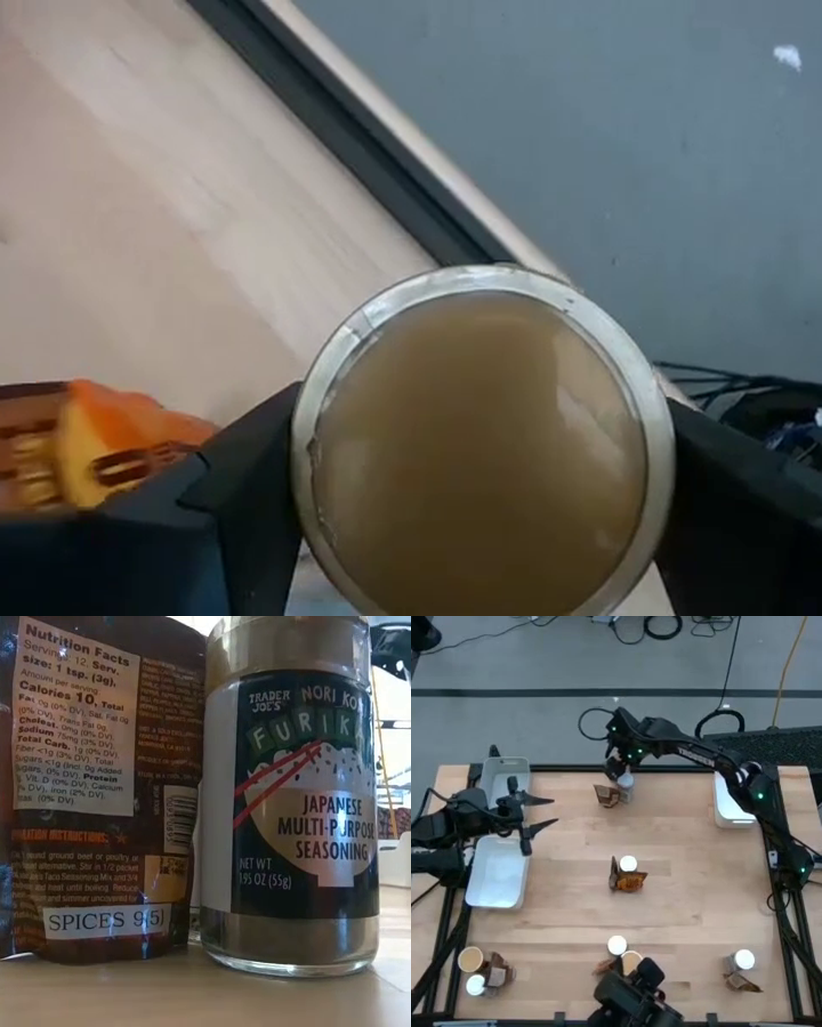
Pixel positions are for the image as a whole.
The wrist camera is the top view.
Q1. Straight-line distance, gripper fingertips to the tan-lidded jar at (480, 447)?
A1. About 2.8 centimetres

